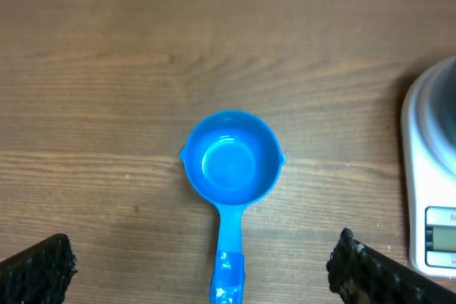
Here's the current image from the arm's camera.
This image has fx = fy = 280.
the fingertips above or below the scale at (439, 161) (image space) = below
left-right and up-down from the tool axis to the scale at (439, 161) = 225 mm right, then 51 mm down
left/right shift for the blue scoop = 28 mm right
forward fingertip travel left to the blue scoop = 186 mm
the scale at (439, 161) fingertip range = 282 mm
